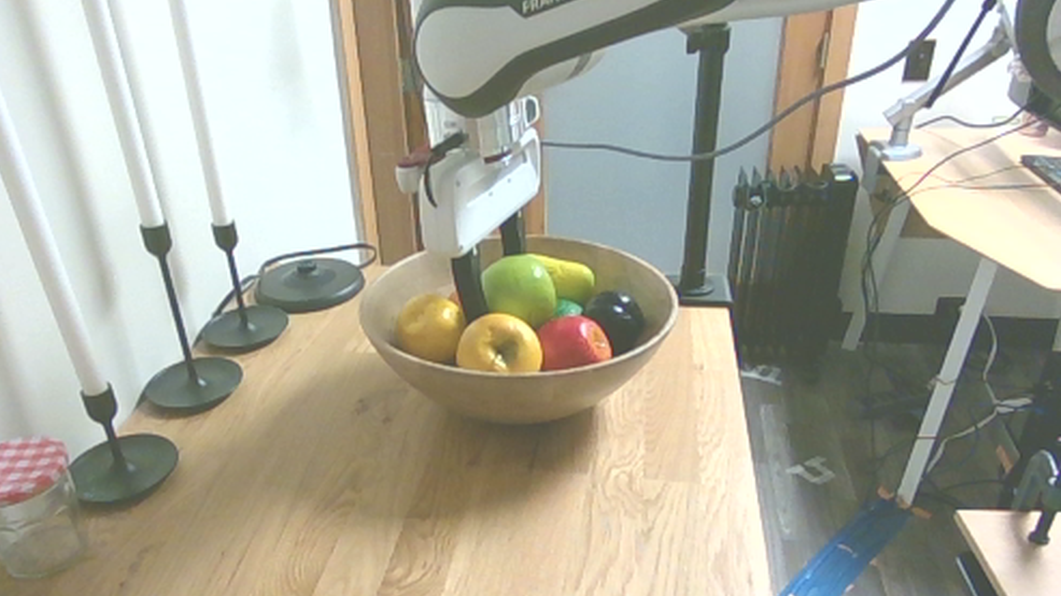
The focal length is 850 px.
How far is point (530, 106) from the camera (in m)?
0.804
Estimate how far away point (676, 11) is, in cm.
52.3
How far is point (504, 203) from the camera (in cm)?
81.0
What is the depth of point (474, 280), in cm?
79.2
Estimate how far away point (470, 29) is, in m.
0.592
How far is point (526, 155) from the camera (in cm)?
85.1
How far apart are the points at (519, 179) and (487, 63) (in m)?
0.245
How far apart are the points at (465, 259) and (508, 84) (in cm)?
20.7
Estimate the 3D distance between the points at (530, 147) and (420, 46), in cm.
25.0
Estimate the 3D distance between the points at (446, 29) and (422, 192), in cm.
16.0
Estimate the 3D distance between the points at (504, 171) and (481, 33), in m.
0.228
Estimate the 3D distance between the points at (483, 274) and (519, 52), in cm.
25.3
